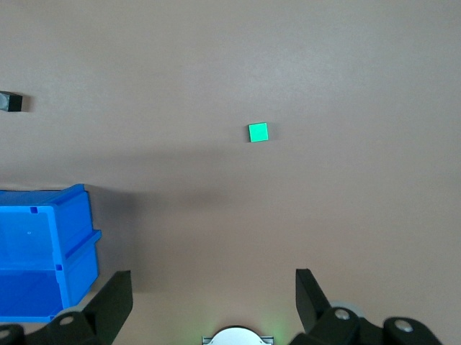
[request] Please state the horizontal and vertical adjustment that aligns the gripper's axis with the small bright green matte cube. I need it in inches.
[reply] Right by 2.6 in, then up by 4.0 in.
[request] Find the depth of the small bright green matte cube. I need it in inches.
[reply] ~22.3 in.
